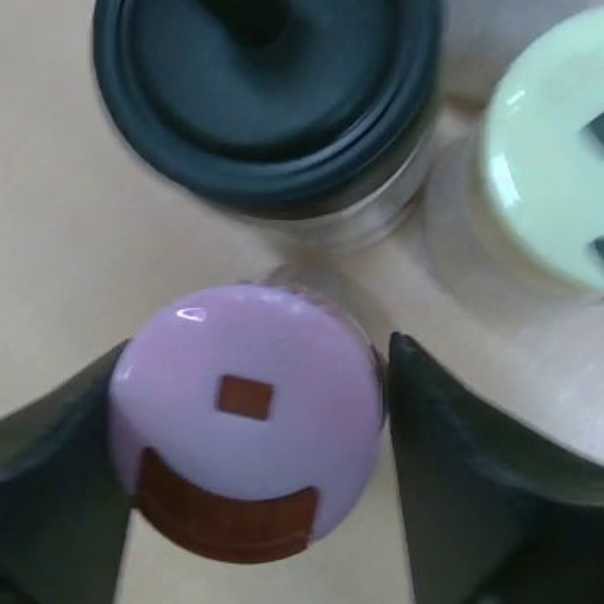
### distance from camera to the black cap located at (266,24)? Answer in centimetres. No need to be exact.
roughly 10 centimeters

### What's the grasp width for the pink cap located at (244,401)? Answer in centimetres. No need to be exact.
roughly 5 centimeters

### What's the straight distance from the black cap located at (266,24) over to the pink cap located at (244,401)? Answer in centimetres. No need to be exact.
roughly 6 centimeters

